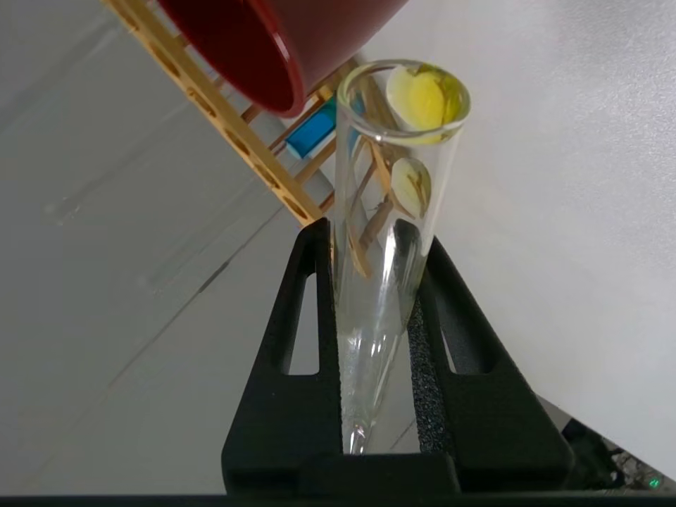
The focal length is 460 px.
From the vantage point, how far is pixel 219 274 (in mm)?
527

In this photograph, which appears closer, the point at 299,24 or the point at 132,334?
the point at 299,24

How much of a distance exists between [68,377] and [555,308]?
48.8 centimetres

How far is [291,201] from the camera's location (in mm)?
316

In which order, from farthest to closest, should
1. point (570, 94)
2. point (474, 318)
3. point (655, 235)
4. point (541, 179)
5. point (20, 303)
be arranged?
1. point (20, 303)
2. point (541, 179)
3. point (655, 235)
4. point (570, 94)
5. point (474, 318)

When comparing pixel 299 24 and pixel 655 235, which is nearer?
pixel 299 24

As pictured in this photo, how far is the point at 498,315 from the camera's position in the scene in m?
0.480

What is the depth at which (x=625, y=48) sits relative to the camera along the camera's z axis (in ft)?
0.506

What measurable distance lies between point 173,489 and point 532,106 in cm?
60.0

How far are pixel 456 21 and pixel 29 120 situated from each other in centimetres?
38.1

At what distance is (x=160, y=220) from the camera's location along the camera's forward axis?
0.477 meters

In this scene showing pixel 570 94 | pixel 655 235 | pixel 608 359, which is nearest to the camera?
pixel 570 94

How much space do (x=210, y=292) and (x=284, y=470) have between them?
0.484 m

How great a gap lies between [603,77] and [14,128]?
447 mm

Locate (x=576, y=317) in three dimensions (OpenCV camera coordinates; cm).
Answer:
(17.9, 4.9, 34.5)

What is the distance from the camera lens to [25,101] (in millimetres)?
389

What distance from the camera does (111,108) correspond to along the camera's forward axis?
0.422 m

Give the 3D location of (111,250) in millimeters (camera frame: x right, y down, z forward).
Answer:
(-234, -3, 463)

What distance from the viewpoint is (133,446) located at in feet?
1.765

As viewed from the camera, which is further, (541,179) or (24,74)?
(24,74)

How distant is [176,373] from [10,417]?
0.170 metres

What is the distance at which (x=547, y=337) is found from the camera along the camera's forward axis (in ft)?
1.387

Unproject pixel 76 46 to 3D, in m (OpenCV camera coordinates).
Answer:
(-0.233, -0.184, 0.394)
